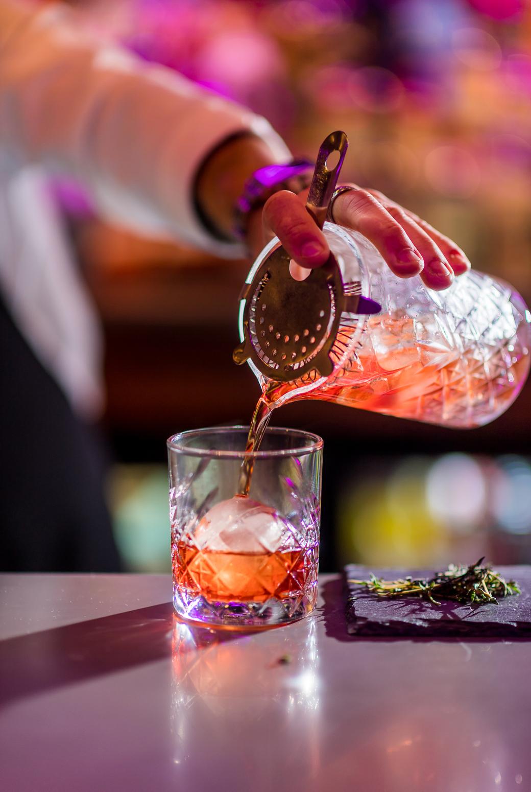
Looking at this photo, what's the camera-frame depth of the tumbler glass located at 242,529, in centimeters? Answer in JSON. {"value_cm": 70.7}
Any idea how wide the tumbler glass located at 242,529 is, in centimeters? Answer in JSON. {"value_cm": 8.0}
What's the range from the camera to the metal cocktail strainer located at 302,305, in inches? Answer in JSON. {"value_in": 27.2}
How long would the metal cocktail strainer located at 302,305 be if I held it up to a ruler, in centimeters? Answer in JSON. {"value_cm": 13.5}
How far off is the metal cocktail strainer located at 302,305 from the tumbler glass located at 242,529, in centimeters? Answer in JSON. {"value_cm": 12.4}
